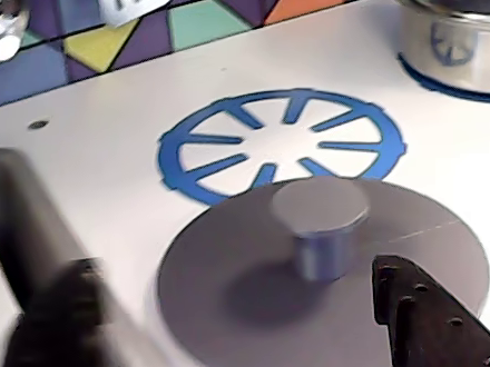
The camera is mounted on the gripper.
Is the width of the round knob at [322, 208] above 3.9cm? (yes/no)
No
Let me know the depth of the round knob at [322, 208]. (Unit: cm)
20.0cm
